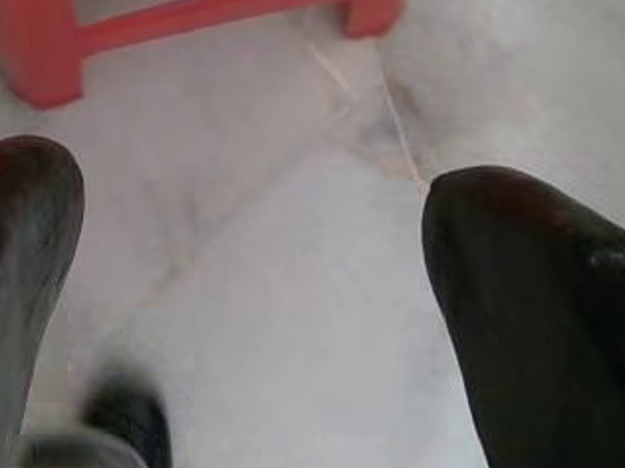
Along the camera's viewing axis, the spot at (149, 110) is 64.6 cm out.
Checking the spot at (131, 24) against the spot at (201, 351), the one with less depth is the spot at (131, 24).
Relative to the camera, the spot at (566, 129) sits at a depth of 69.9 cm.
